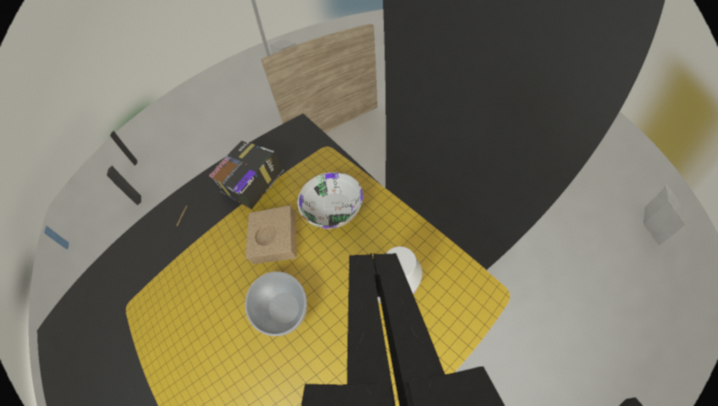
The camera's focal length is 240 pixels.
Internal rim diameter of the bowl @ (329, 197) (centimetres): 9.4 centimeters
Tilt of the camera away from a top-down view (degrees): 34 deg
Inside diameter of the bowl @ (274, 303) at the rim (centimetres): 8.0 centimeters
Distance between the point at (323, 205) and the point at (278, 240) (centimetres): 9.4 centimeters
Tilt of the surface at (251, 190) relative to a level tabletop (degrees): 90 deg
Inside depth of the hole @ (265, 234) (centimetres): 0.6 centimeters
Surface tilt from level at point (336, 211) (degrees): 0 deg
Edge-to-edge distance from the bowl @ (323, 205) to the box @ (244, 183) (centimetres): 8.8 centimeters
